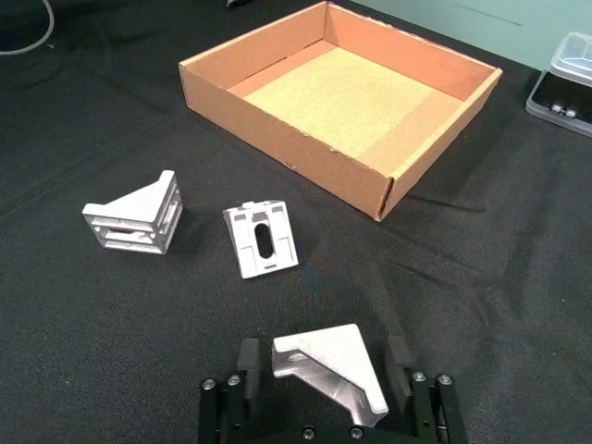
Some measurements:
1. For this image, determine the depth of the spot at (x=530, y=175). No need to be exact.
12 in.
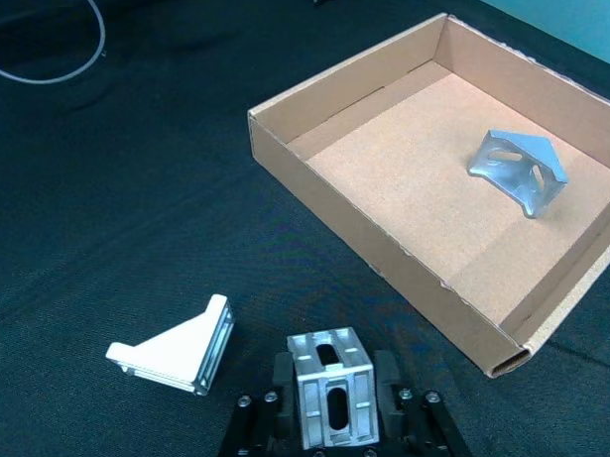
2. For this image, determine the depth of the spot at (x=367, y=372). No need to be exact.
6 in.
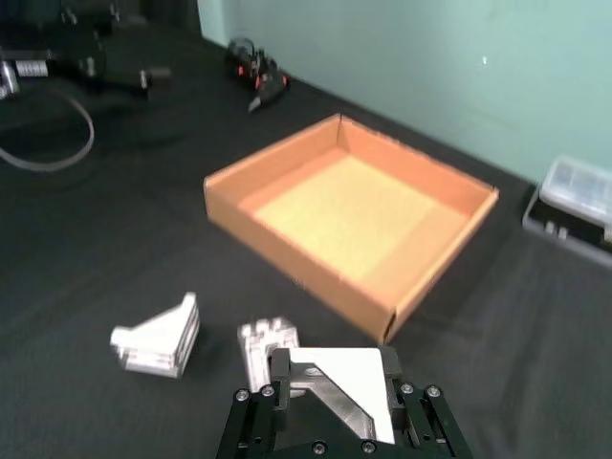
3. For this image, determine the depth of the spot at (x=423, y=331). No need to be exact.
11 in.
